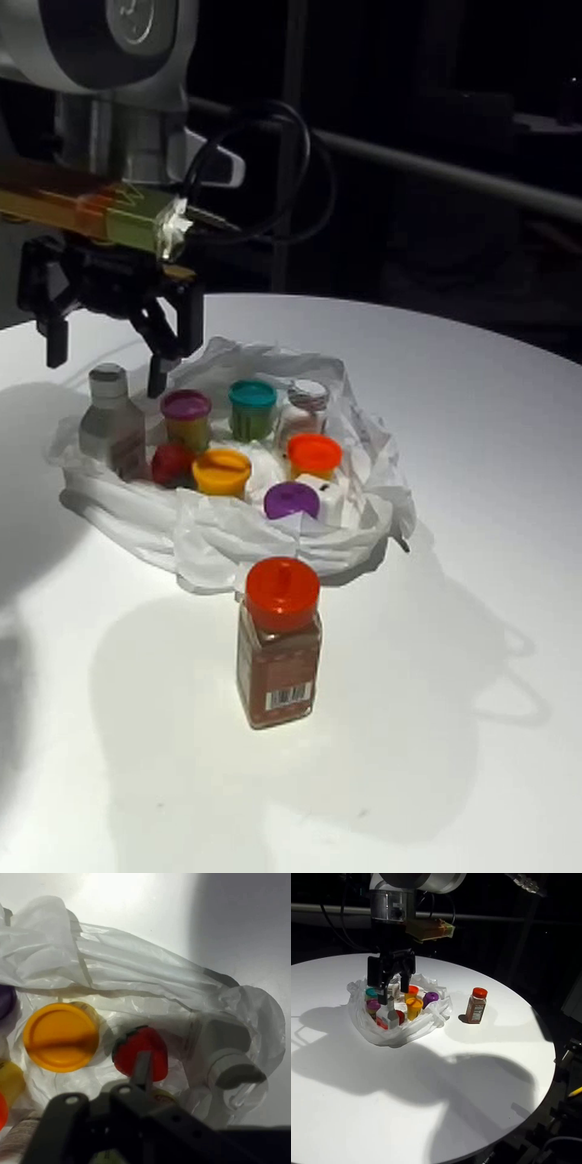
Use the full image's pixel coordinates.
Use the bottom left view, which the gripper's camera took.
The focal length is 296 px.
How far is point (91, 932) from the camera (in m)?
0.23
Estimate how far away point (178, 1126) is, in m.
0.09
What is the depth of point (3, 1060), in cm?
25.0
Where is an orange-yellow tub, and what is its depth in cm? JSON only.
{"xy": [61, 1036], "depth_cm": 21.2}
